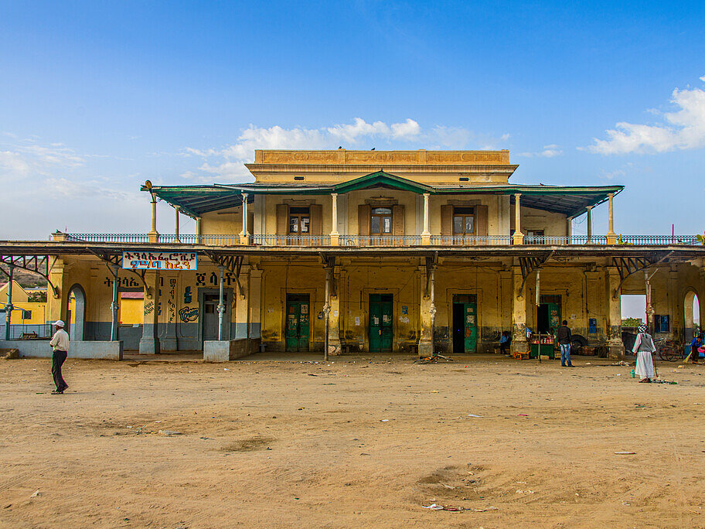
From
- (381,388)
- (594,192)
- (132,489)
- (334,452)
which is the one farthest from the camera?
(594,192)

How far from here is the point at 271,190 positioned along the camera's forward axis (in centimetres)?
1955

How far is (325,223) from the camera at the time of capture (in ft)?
70.5

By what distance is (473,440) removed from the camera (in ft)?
22.3

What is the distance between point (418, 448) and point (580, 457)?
182 cm

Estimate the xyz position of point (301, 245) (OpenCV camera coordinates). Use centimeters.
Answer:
(-198, -73, 2119)

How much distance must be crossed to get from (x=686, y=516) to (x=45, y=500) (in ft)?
17.6

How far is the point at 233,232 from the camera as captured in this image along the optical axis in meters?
23.4

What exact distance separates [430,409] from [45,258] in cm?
1713

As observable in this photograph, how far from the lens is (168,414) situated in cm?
881

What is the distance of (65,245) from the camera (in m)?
18.3

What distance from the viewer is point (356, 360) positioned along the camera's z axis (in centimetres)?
1849

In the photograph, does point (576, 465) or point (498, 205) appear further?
point (498, 205)

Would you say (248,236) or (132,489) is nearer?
(132,489)

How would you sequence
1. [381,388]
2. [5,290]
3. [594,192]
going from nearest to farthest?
[381,388] → [594,192] → [5,290]

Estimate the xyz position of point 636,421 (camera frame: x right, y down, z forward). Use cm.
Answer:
(427, 235, 796)

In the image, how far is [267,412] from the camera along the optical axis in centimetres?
890

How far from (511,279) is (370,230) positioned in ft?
19.4

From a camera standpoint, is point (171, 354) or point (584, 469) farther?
point (171, 354)

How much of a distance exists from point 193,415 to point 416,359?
37.0 feet

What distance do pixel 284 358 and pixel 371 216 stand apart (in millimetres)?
6407

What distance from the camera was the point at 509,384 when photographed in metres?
12.4

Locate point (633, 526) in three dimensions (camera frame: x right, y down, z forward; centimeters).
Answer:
(218, 203, 410)
